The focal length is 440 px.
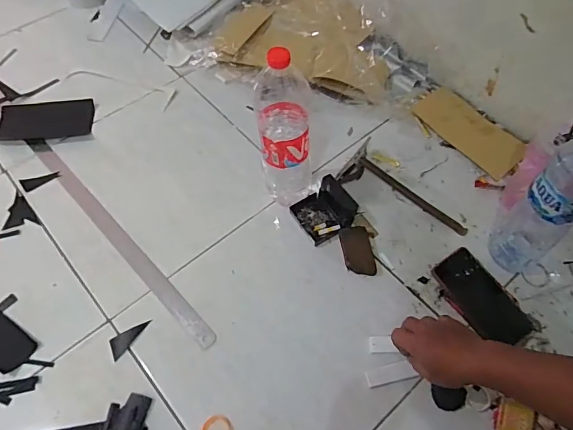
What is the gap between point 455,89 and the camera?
0.97 meters

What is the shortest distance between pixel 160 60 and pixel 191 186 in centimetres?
37.6

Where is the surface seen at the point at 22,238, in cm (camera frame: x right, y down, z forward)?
(-46.8, 4.2, 83.2)

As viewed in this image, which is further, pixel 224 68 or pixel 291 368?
pixel 224 68

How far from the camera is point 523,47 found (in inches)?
30.43

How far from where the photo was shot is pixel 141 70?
1.04 metres

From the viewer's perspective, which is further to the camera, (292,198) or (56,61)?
(56,61)

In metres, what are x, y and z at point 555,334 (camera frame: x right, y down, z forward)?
(0.439, 0.196, 0.691)

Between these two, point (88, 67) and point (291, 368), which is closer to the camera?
point (291, 368)

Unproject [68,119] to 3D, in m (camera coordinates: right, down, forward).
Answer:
(-0.456, -0.200, 0.971)

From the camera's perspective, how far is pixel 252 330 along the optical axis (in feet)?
2.39

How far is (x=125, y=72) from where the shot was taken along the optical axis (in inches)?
41.07

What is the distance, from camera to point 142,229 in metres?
0.83

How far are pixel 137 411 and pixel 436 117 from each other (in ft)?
2.68

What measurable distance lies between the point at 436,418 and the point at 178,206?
1.877 feet

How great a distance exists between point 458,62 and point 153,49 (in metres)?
0.71

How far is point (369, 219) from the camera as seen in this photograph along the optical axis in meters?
0.82

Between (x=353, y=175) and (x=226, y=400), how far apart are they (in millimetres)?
444

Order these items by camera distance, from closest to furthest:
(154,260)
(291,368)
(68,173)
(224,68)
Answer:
(291,368), (154,260), (68,173), (224,68)

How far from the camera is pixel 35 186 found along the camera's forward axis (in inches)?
35.08

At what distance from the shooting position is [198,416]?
0.66m

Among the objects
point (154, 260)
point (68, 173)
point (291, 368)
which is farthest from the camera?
point (68, 173)

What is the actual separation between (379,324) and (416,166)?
344 millimetres
